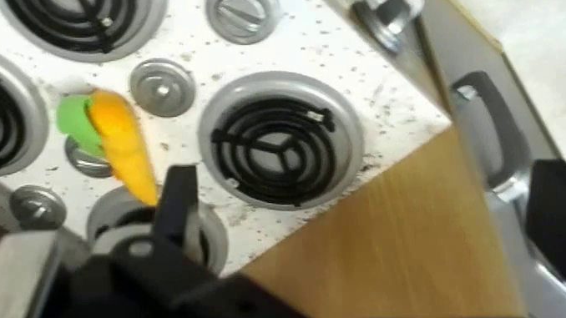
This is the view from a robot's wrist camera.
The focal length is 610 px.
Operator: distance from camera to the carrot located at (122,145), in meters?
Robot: Around 0.468 meters.
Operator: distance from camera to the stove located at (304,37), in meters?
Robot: Around 0.443 meters.
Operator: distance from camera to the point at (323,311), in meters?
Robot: Around 0.449 meters.
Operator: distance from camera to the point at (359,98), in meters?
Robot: Around 0.466 meters.
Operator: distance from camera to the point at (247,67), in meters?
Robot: Around 0.462 meters.
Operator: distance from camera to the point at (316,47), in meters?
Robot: Around 0.447 meters.
